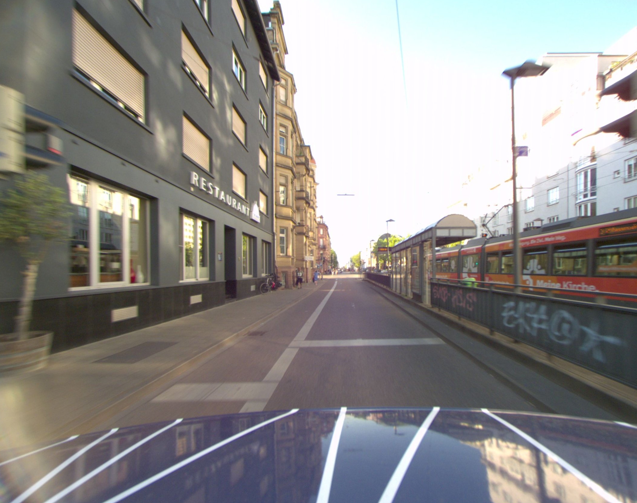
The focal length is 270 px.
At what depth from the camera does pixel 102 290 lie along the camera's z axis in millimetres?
6423

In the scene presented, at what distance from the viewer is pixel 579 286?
8.45 m

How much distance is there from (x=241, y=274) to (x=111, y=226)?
6.15 meters

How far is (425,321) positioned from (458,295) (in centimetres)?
223

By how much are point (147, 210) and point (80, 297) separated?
9.01 feet

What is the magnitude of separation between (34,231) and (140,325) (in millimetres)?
3350

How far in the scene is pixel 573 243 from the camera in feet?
29.1

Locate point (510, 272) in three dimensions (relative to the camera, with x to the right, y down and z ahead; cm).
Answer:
(313, 34, 415)

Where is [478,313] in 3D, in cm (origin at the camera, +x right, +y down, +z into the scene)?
(312, 120, 496)

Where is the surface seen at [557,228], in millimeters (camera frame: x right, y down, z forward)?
(9398, -895, 9961)

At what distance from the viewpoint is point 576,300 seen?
8566 millimetres

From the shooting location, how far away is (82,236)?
6.03m

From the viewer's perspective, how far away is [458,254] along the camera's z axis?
62.4ft

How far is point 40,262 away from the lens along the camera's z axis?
15.7ft

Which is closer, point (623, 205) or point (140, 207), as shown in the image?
point (140, 207)

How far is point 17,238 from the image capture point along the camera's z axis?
4542 millimetres

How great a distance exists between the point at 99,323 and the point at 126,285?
4.82 ft

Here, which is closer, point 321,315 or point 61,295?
point 61,295

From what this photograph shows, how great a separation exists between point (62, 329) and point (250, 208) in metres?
10.9

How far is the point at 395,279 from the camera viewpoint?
1463cm

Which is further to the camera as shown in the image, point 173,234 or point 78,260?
point 173,234

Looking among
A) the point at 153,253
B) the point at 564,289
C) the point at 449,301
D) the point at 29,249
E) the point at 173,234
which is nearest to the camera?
the point at 29,249

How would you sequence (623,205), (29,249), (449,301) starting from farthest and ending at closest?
1. (623,205)
2. (449,301)
3. (29,249)
